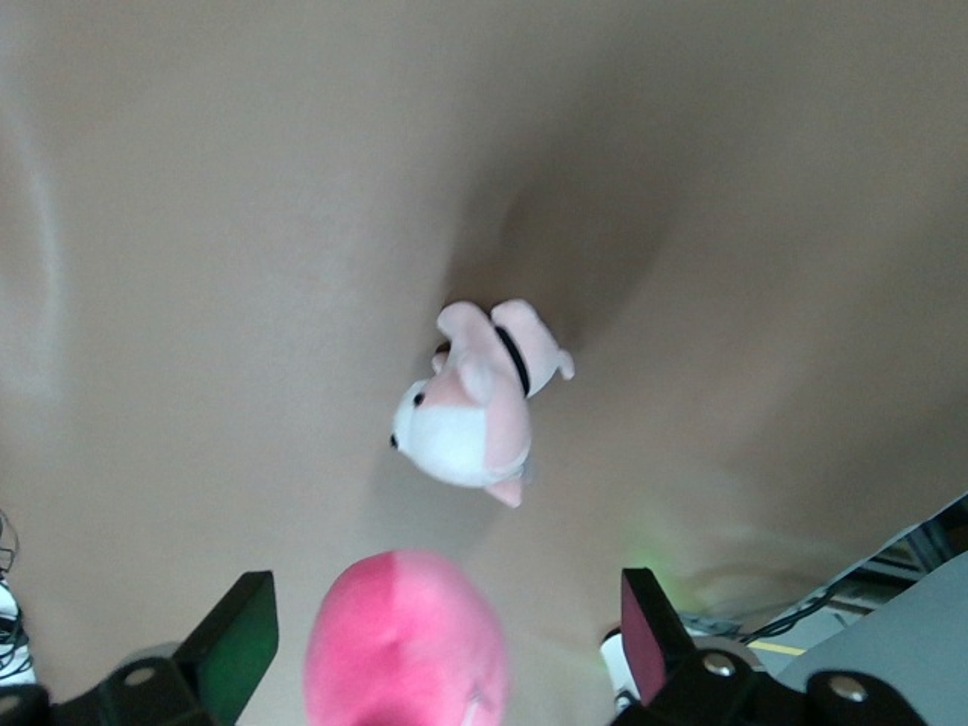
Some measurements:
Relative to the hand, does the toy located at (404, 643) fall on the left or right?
Left.
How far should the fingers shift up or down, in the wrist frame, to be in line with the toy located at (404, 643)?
Down 74 millimetres.
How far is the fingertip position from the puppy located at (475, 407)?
291 millimetres.
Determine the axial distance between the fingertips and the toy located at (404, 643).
87 millimetres.
